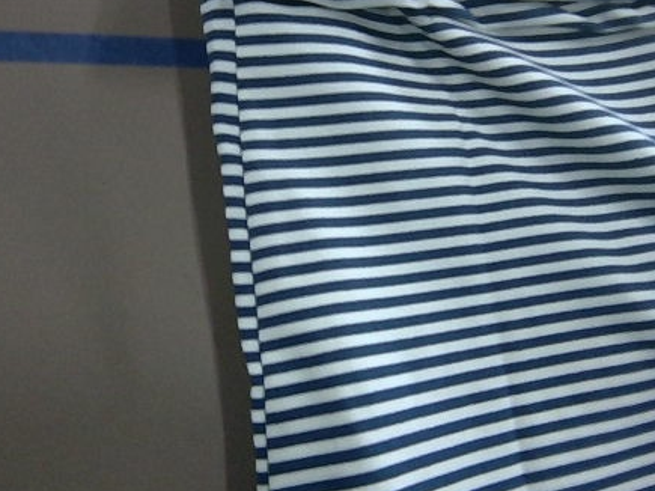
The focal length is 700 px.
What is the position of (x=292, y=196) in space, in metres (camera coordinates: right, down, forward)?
(-0.010, -0.014, 0.205)

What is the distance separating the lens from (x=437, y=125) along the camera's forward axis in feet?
0.74

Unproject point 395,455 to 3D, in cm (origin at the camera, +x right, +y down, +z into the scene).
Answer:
(1.9, 5.8, 20.0)

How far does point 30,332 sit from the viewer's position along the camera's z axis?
185 mm

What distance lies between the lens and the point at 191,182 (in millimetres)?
205

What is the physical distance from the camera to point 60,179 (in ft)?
0.64

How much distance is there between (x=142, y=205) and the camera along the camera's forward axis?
20.0 centimetres

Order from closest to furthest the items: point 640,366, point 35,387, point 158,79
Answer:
point 35,387 → point 158,79 → point 640,366

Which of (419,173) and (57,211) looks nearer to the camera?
(57,211)

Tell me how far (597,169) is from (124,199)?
0.15 m

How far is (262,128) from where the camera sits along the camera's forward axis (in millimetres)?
209

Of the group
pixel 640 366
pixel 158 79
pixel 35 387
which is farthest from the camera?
pixel 640 366

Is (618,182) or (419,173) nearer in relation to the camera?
(419,173)

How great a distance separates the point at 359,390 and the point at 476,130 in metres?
0.09

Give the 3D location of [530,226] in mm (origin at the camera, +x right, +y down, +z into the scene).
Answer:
(64, -6, 229)

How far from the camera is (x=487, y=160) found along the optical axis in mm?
229

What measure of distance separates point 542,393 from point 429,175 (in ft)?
0.25

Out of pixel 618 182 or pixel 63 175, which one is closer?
pixel 63 175

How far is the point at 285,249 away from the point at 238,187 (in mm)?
23

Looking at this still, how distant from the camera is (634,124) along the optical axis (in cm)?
24.6

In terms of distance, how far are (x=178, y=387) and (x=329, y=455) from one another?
0.04 meters

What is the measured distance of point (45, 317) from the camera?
18.7 centimetres

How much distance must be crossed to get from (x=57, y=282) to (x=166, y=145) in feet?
0.17
